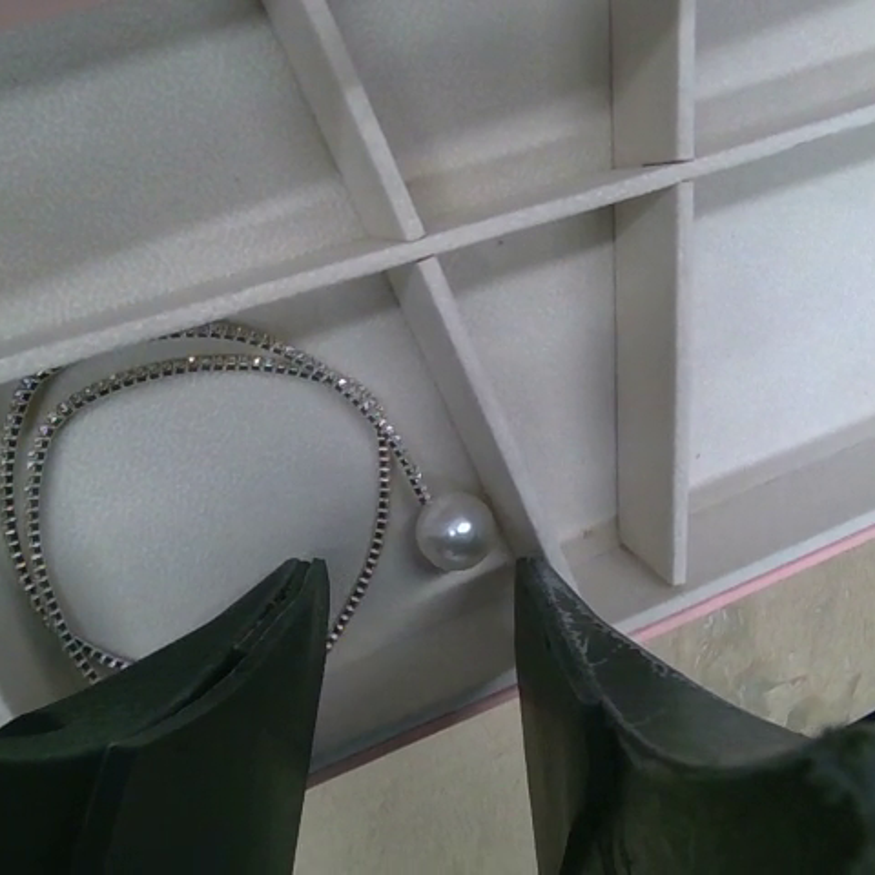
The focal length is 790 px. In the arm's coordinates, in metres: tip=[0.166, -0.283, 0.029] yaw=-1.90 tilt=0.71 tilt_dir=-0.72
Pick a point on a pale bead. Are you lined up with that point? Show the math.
Pale bead: at (456, 524)
Where the gripper would land if lowered vertically: (403, 557)
Error right in the picture ≈ 0.008 m
Error up in the picture ≈ 0.009 m
Picture right, in the arm's axes = (cos(yaw), sin(yaw)) = (cos(-1.90), sin(-1.90)) = (-0.323, -0.946)
Picture up, in the arm's axes = (-sin(yaw), cos(yaw)) = (0.946, -0.323)
Move = error right · picture right + error up · picture up = 0.008 · (-0.323, -0.946) + 0.009 · (0.946, -0.323) = (0.006, -0.010) m
New position = tip + move = (0.166, -0.283) + (0.006, -0.010) = (0.172, -0.293) m
Length of the move = √(0.006² + (-0.010)²) = 0.012 m
Lined up (within 0.02 m)? 0.012 < 0.02, so yes
